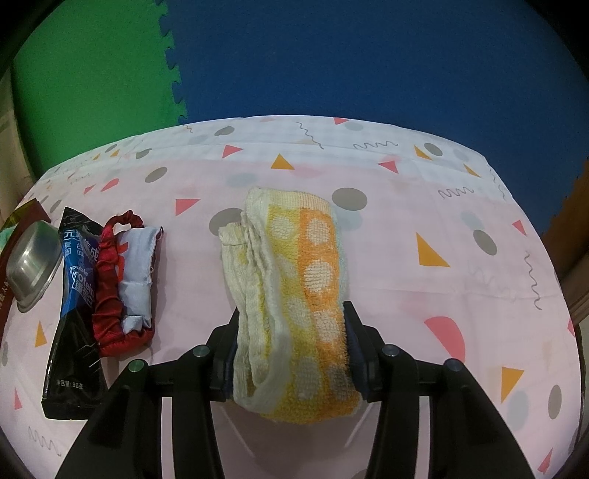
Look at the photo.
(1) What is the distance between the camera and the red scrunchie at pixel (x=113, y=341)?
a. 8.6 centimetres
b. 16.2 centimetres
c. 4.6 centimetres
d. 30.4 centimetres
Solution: a
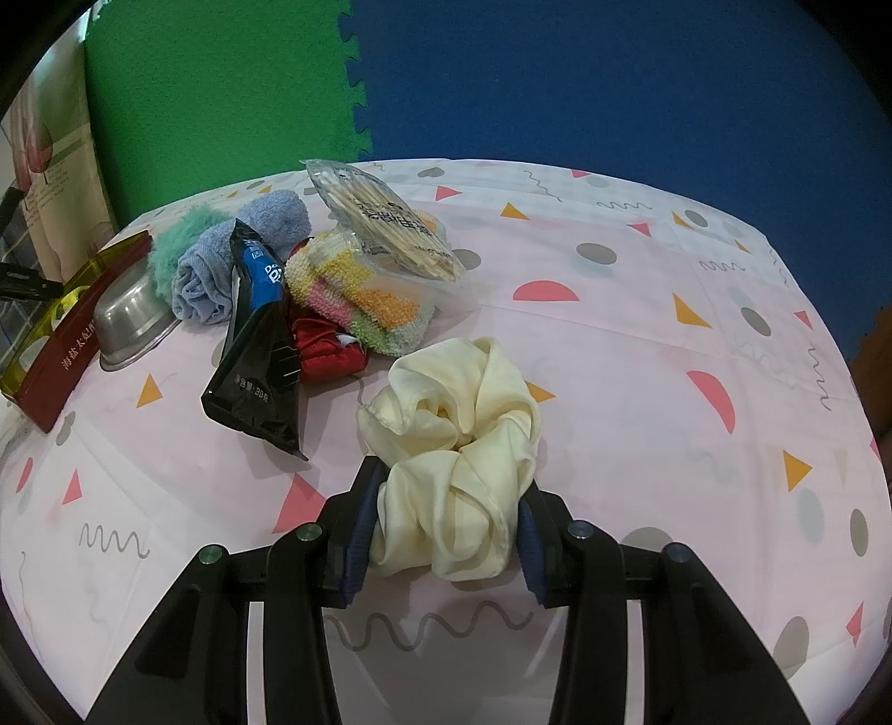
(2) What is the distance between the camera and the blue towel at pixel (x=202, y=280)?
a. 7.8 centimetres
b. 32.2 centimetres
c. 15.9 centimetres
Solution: c
